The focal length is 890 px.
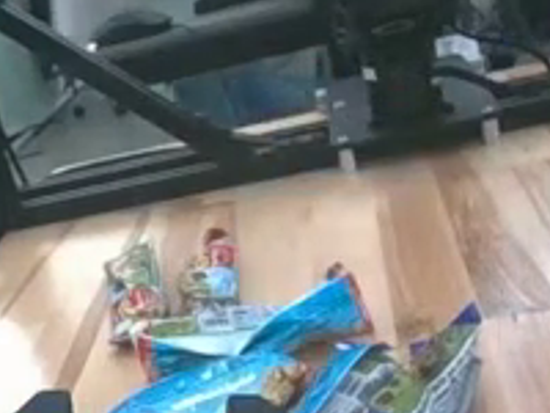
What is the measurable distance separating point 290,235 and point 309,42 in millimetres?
653

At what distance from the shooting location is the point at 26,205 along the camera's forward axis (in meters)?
0.803

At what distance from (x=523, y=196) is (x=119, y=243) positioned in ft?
0.961

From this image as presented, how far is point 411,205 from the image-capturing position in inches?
25.89

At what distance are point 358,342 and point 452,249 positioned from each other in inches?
5.86

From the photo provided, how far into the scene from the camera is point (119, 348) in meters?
0.536

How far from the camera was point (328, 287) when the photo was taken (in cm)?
47.7

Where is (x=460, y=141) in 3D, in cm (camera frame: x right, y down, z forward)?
(13.8, -4.9, 75.7)

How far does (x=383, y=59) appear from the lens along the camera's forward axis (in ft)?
2.457

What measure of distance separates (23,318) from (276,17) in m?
0.733

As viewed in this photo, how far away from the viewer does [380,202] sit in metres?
0.676

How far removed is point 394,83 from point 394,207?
13.5 centimetres

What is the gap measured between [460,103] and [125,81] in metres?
0.268

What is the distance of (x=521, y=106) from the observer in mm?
758

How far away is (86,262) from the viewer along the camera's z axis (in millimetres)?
685

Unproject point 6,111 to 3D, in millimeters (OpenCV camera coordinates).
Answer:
(-249, -90, 809)

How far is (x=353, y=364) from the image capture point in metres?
0.420

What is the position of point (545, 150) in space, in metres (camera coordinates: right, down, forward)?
(0.185, -0.038, 0.700)
